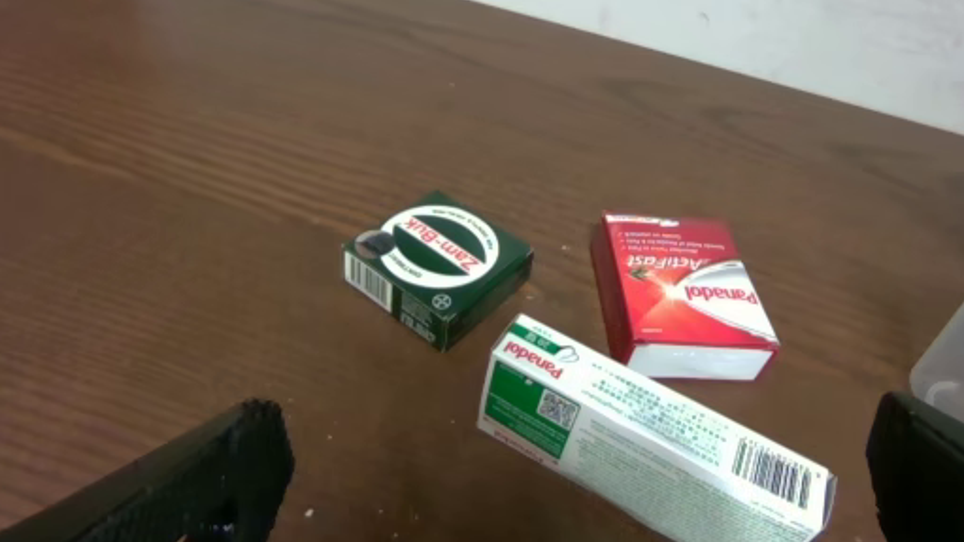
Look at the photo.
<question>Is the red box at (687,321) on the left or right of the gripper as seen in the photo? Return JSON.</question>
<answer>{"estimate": "right"}</answer>
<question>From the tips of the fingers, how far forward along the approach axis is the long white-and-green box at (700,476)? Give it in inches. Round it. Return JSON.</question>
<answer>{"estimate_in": 3}</answer>
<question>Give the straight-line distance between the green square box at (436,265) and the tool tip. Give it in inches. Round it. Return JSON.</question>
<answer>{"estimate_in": 8}</answer>
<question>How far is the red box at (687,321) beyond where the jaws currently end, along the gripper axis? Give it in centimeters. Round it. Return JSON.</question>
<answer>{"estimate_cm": 16}</answer>
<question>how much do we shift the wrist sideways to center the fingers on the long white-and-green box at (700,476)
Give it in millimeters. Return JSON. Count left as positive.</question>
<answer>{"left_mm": -45}</answer>
